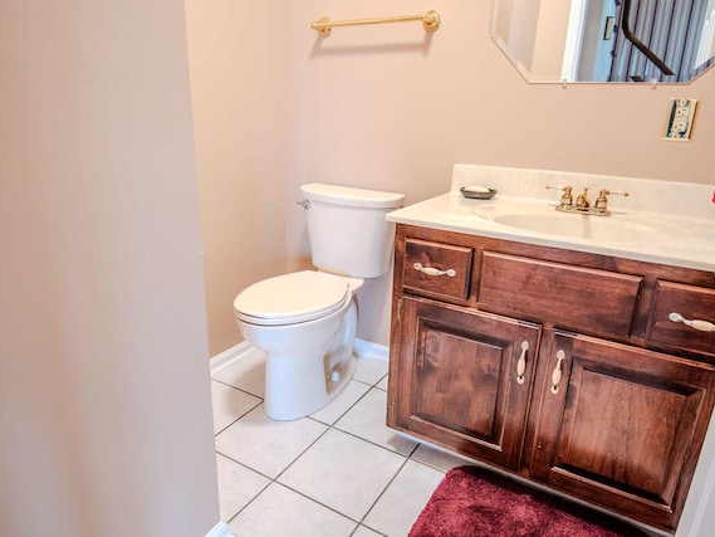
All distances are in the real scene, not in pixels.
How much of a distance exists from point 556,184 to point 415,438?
978mm

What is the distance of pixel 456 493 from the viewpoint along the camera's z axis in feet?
4.69

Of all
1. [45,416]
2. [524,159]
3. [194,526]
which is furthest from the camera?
[524,159]

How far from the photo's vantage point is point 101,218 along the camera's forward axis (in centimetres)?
80

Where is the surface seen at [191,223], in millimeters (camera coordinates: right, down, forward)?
(-333, -91, 962)

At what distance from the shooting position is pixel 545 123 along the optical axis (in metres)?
1.58

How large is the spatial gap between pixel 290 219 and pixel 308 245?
16 cm

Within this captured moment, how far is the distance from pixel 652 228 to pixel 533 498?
883 millimetres

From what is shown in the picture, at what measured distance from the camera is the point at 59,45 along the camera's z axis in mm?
691

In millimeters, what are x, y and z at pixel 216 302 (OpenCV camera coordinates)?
(-600, 145, 2039)

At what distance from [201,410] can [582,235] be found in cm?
116

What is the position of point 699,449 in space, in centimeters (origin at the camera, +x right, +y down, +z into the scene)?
(82, 43, 110)

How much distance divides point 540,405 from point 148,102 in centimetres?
118

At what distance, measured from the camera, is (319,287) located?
1824mm

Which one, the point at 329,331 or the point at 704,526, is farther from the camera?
the point at 329,331

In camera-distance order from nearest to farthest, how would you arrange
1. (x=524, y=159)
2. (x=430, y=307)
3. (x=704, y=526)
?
(x=704, y=526) < (x=430, y=307) < (x=524, y=159)

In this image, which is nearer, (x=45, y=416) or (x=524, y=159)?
(x=45, y=416)

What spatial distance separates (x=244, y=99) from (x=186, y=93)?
1.14 meters

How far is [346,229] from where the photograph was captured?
1.89 metres

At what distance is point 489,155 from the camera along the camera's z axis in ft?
5.62

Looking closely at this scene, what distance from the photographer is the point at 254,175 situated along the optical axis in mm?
2094

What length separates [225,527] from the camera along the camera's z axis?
48.6 inches

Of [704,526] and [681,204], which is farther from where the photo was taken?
[681,204]
